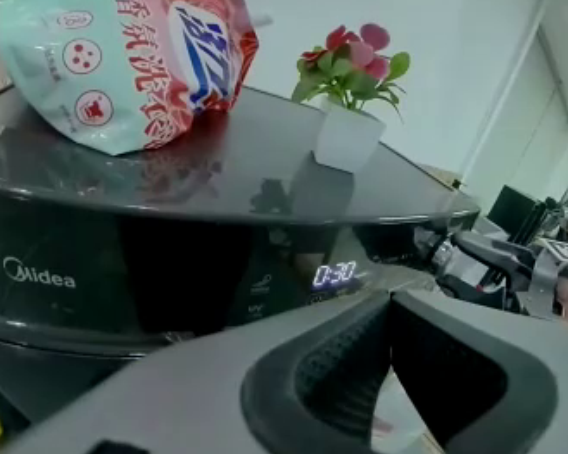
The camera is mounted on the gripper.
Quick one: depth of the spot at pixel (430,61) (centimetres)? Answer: 91.5 cm.
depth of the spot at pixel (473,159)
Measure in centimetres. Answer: 147.9 cm.
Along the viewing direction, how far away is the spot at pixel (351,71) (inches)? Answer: 8.2 in.
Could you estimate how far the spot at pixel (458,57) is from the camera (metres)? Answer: 0.940 m.
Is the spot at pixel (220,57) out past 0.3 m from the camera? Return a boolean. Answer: False
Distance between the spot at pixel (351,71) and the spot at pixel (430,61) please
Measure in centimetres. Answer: 111.8 cm.
